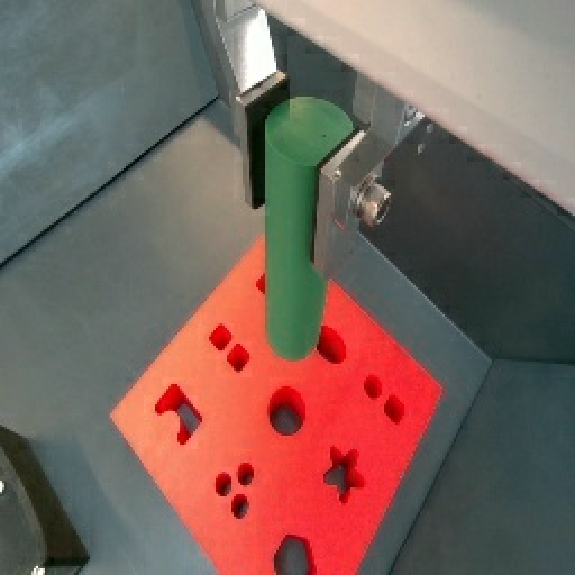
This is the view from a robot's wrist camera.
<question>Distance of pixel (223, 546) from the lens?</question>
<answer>28.7cm</answer>
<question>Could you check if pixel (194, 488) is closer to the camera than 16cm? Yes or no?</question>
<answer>No</answer>
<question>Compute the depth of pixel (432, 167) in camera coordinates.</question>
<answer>37.9cm</answer>
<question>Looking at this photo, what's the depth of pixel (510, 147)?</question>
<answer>6.3cm</answer>
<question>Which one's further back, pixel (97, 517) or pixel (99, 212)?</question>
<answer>Pixel (99, 212)</answer>
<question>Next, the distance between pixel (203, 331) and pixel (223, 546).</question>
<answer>14.9cm</answer>
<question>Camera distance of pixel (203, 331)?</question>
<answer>35.9cm</answer>
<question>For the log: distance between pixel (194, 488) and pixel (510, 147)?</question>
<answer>30.6cm</answer>
